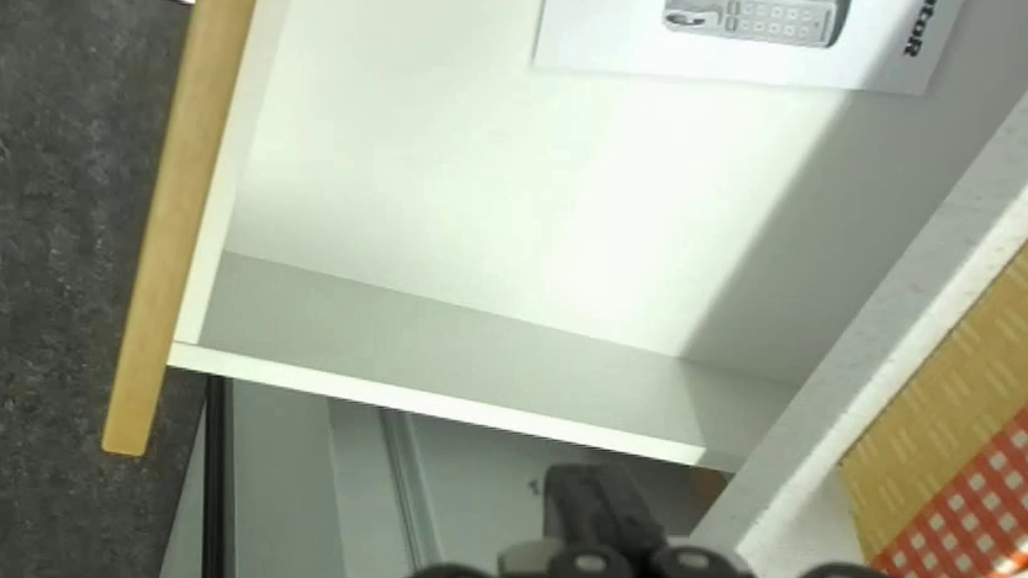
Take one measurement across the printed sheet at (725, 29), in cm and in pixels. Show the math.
Actual size ~ 21.0 cm
Endpoints: (538, 29), (953, 29)
Apparent size = 953 - 538 = 415 px
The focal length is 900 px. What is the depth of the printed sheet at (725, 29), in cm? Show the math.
Depth = focal length * actual size / apparent size = 900 * 21.0 / 415 = 45.5 cm
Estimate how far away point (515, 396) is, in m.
0.470
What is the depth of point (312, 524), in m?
0.575
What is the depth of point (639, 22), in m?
0.424
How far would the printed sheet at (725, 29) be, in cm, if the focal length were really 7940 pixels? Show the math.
Depth = focal length * actual size / apparent size = 7940 * 21.0 / 415 = 401.8 cm
